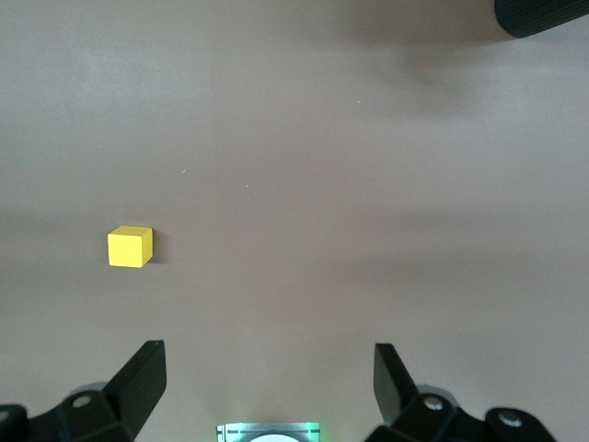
Grasp planning: width of the yellow block at pixel (130,241)?
(1) 9.0 cm
(2) 6.3 cm
(3) 12.9 cm
-> 2
For this image, determine the depth of the yellow block at pixel (130,241).
(1) 112.0 cm
(2) 24.3 cm
(3) 240.4 cm
(4) 52.2 cm
-> 4
